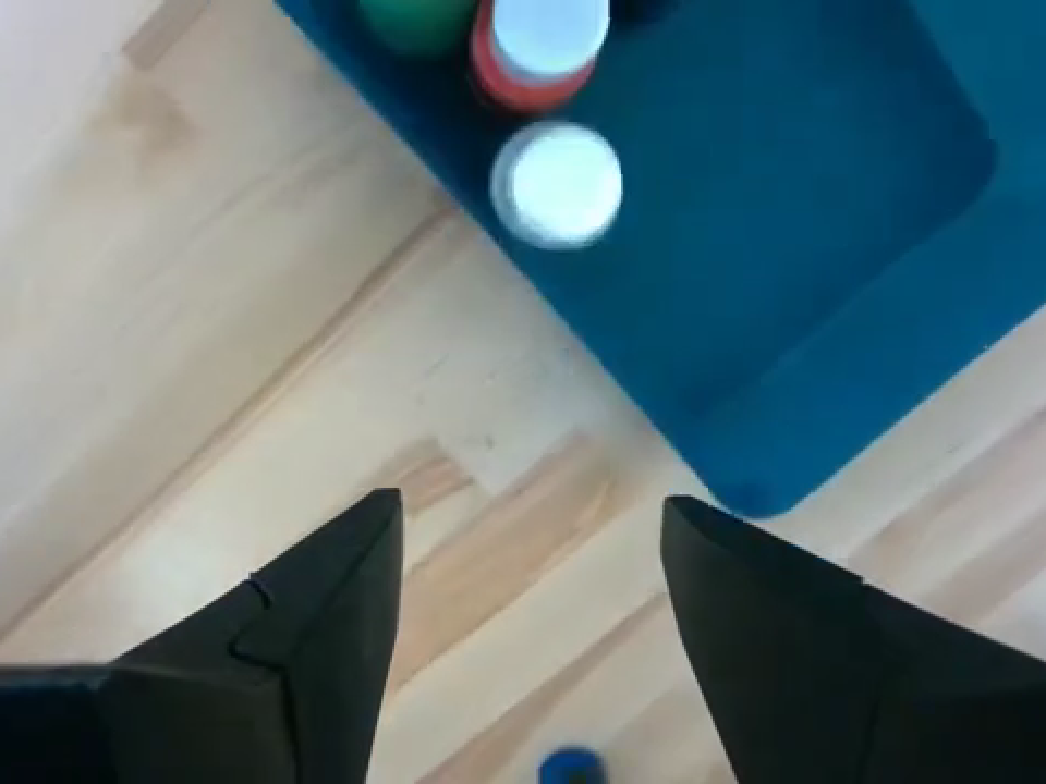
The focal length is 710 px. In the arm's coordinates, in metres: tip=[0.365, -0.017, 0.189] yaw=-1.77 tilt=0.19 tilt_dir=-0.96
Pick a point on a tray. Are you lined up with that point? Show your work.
Tray: pixel (892, 151)
Going straight down, the gripper lands at: (439, 349)
Gap right in the image ≈ 0.177 m
Gap up in the image ≈ 0.079 m
Image right, in the arm's axes = (cos(yaw), sin(yaw)) = (cos(-1.77), sin(-1.77)) = (-0.198, -0.980)
Image up, in the arm's axes = (-sin(yaw), cos(yaw)) = (0.980, -0.198)
Move = gap right · image right + gap up · image up = 0.177 · (-0.198, -0.980) + 0.079 · (0.980, -0.198) = (0.042, -0.189) m
New position = tip + move = (0.365, -0.017) + (0.042, -0.189) = (0.407, -0.206) m
Distance to move = √(0.042² + (-0.189)²) = 0.194 m
Lined up (within 0.02 m)? 0.194 ≥ 0.02, so no
